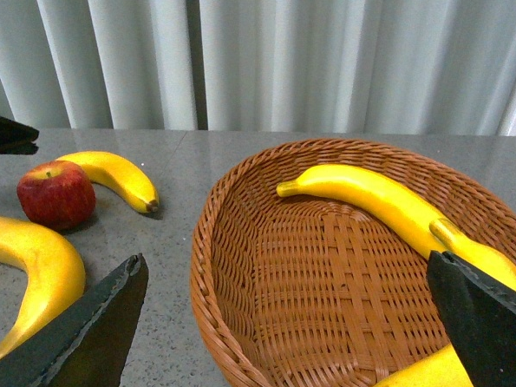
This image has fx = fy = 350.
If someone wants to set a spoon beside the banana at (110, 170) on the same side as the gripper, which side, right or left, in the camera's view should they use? right
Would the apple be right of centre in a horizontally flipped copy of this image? yes
